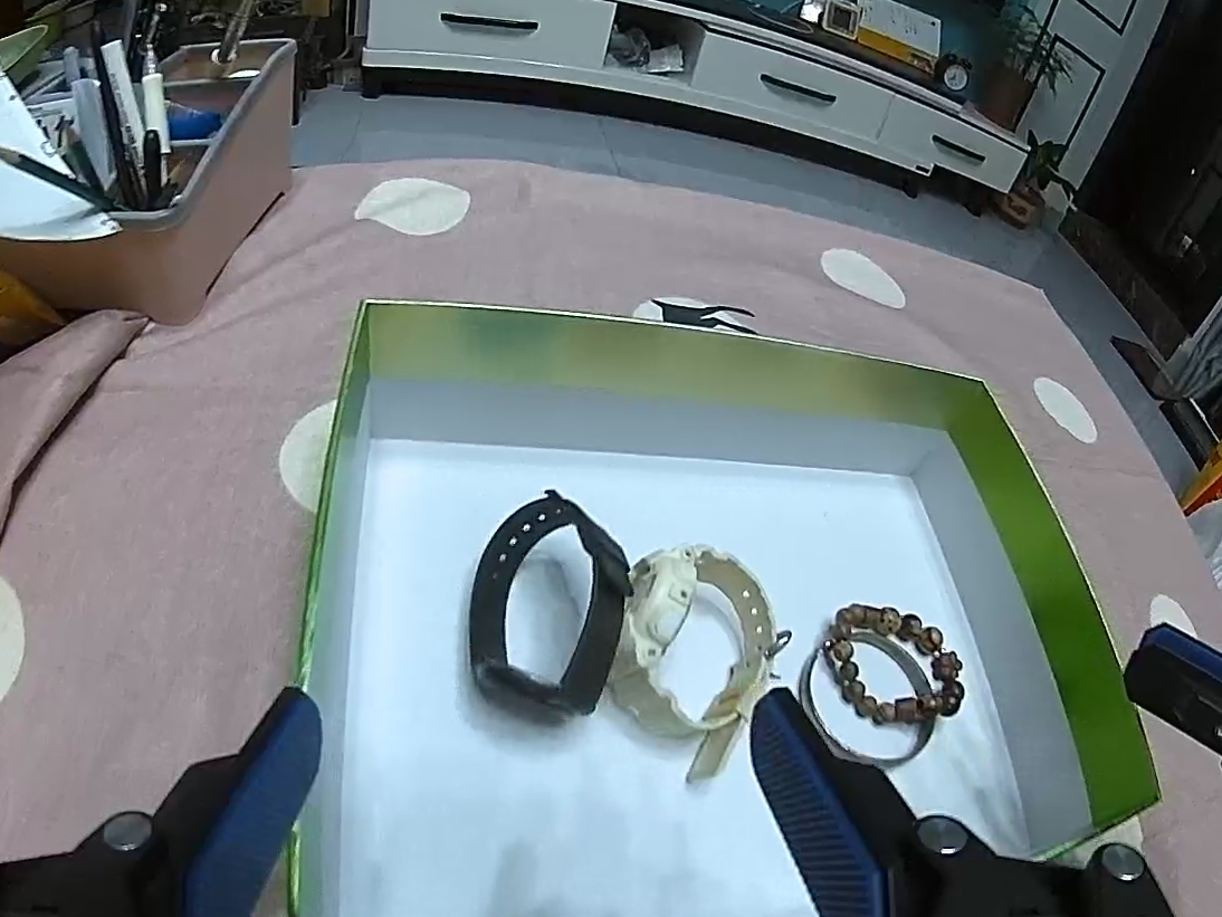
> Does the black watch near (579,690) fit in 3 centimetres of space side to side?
No.
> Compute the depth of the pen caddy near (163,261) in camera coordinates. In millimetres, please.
278 millimetres.
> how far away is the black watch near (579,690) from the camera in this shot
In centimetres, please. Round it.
20 centimetres.
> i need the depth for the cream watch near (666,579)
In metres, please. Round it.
0.21 metres.
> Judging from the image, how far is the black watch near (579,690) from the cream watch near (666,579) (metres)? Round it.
0.05 metres.
